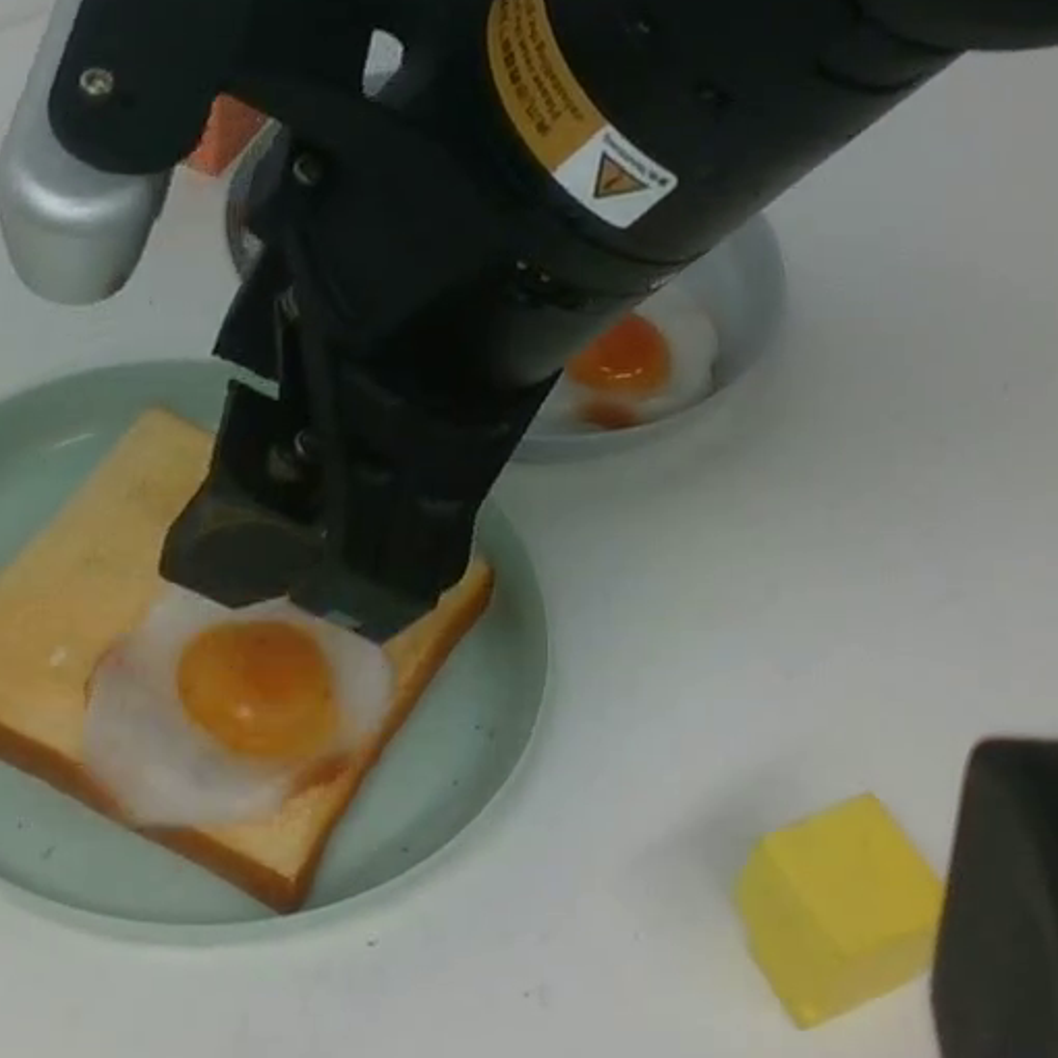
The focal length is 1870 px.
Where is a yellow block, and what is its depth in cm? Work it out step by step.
Pixel: (837, 907)
Endpoints: (801, 821), (884, 995)
Apparent span = √((884 − 801)² + (995 − 821)²) = 193 px
True span ≈ 4.4 cm
Depth = focal length × true span ÷ apparent span = 1870 × 4.4 ÷ 193 = 42.6 cm
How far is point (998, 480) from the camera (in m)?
0.583
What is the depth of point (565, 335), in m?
0.341
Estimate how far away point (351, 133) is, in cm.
31.9
